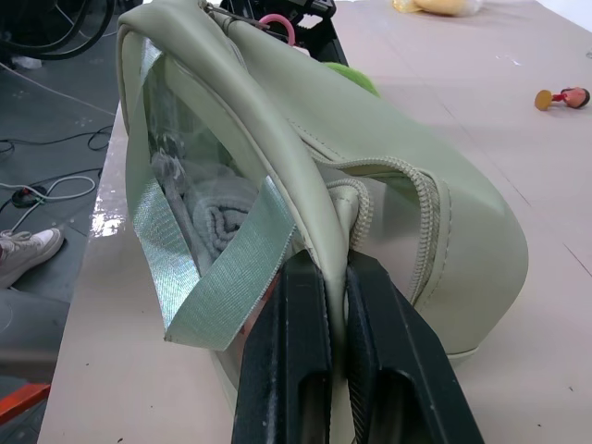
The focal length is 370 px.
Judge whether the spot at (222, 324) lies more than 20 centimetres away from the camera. no
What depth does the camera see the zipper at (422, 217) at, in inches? From where the picture was taken, the zipper at (422, 217) is about 3.7 inches away.
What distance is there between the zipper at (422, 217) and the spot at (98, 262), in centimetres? The real-world distance between the zipper at (422, 217) and the spot at (98, 262) is approximately 25.1 centimetres.
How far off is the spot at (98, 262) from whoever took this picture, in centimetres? The depth of the spot at (98, 262) is 27.0 centimetres.
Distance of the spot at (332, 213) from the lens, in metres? The distance between the lens and the spot at (332, 213) is 0.086 metres.
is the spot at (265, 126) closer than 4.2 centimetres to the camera no
